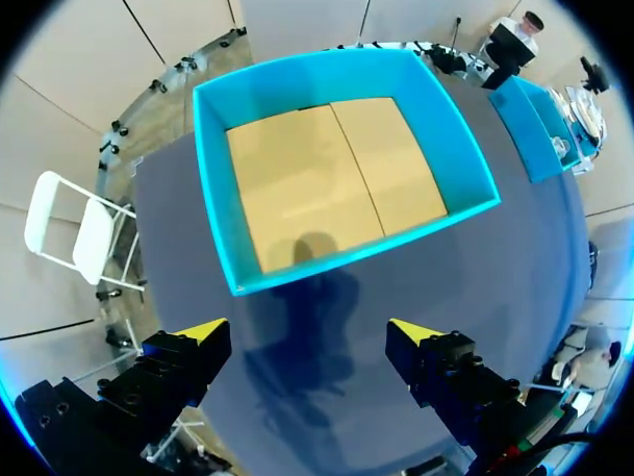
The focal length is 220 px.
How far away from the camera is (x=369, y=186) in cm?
36.5

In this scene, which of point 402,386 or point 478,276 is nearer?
point 402,386

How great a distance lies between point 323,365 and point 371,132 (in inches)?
16.93

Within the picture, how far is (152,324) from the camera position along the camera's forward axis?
102.4 cm

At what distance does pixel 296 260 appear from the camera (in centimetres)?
34.8

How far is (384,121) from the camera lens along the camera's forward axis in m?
0.38

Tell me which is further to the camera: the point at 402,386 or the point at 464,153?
the point at 402,386

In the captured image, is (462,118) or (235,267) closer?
(235,267)

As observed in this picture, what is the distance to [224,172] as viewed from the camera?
29.2 cm

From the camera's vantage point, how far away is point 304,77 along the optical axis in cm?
28.8

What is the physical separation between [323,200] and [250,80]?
9.02 inches

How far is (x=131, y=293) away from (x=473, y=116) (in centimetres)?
188.0

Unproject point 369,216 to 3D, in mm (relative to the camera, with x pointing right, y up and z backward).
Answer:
(87, 36, -360)

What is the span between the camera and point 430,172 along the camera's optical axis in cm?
37.8

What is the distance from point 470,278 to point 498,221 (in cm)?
16.3

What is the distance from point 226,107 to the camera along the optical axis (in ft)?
0.98

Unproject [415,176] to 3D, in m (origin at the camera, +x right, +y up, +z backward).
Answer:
(0.186, 0.115, -0.374)

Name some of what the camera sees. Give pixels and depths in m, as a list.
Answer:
- empty shoebox [214, 193]: 0.228 m
